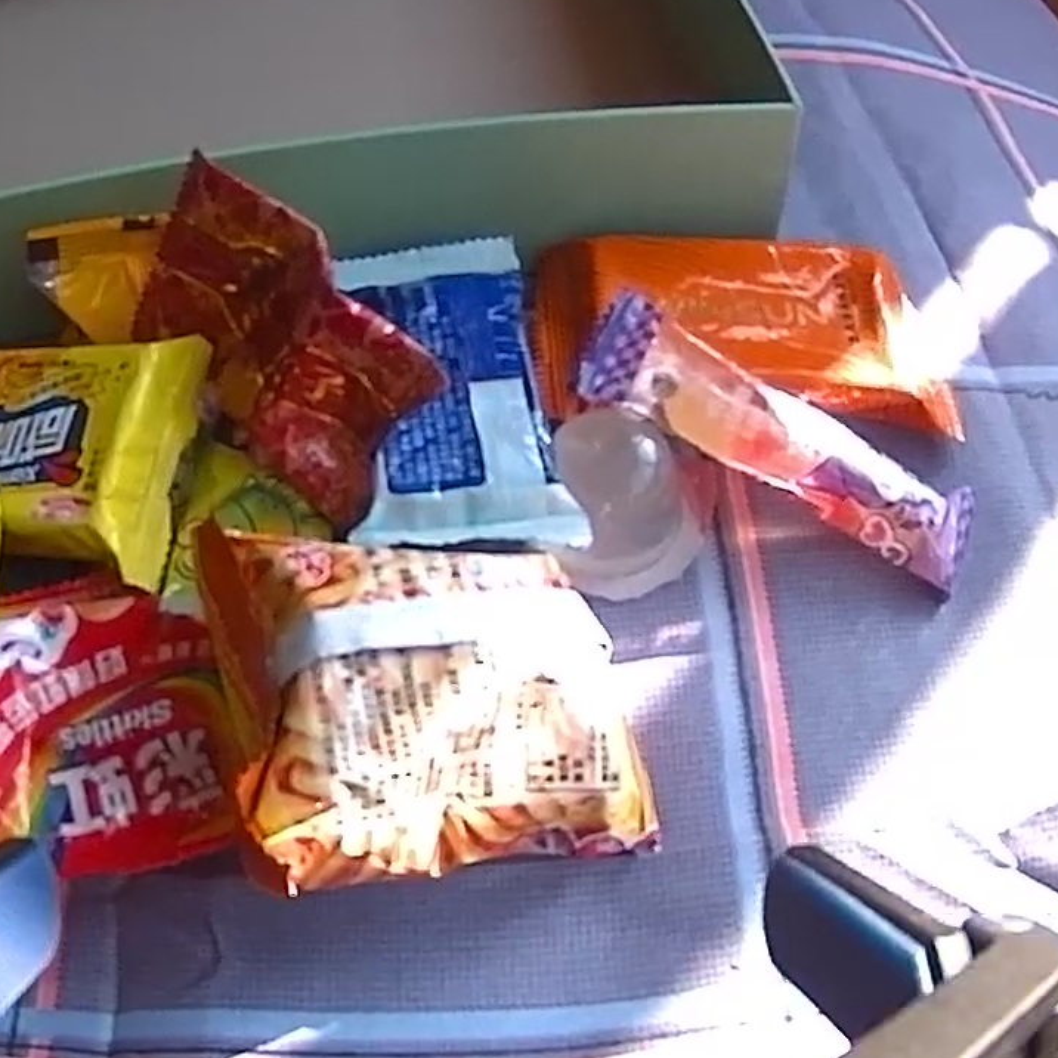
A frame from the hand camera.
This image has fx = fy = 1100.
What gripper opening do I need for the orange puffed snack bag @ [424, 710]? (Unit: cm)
Maybe 7.6 centimeters.
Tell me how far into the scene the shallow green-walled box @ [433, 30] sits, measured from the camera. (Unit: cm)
I'd say 38.4 centimeters.
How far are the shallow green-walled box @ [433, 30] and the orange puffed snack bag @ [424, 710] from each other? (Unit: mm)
299 millimeters or so.
